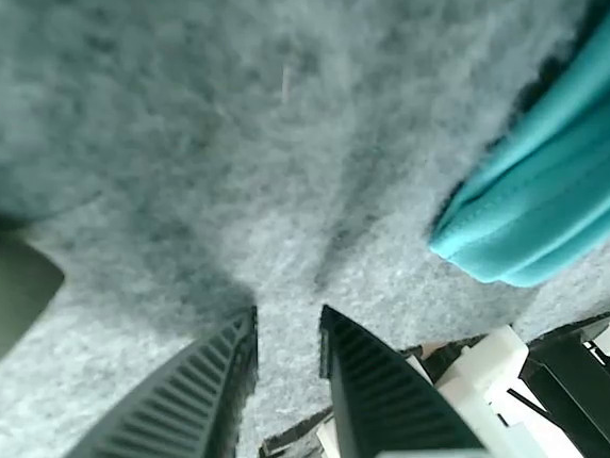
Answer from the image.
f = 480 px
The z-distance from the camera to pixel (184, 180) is 80 millimetres.
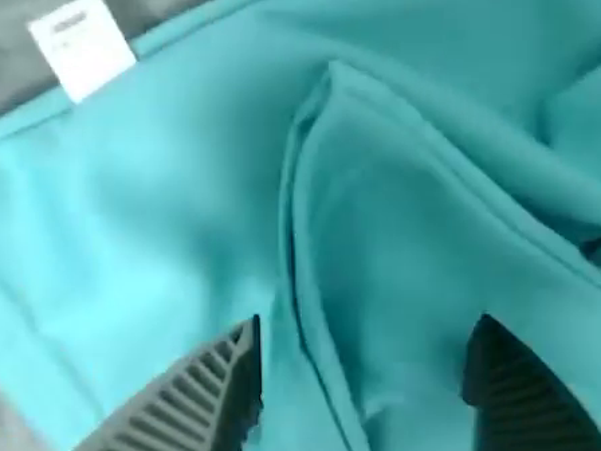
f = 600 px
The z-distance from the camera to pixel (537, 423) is 93 millimetres.
